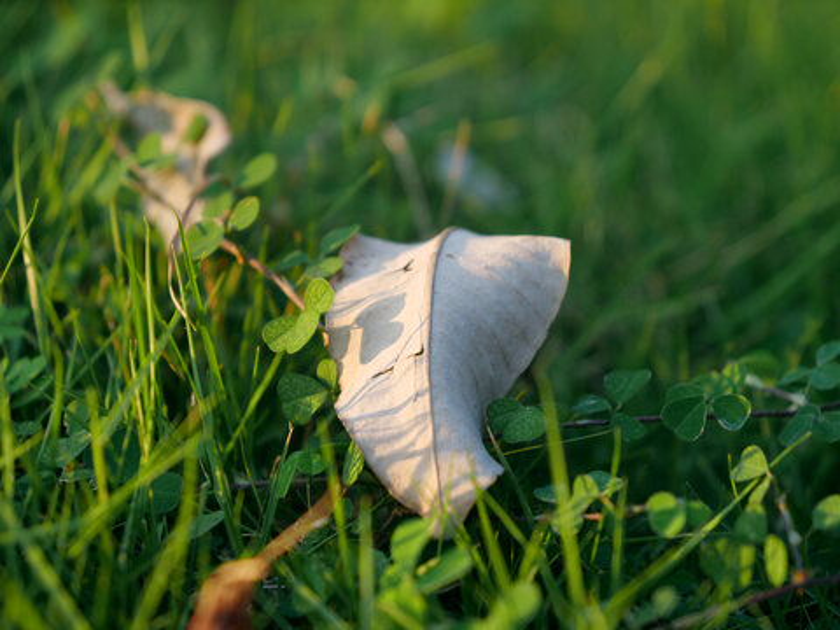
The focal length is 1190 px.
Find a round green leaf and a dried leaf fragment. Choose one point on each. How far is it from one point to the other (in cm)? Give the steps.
Round green leaf: pixel (291, 331), depth: about 23.2 cm
Dried leaf fragment: pixel (438, 352), depth: about 21.8 cm
Gap in the image plane: about 2.9 cm
Depth gap = 23.2 - 21.8 = 1.4 cm
Straight-line distance = sqrt(gap in the image plane^2 + depth gap^2) = sqrt(2.9^2 + 1.4^2) = 3.2 cm
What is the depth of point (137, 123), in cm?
31.4
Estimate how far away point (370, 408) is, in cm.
21.4
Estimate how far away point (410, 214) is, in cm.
32.5
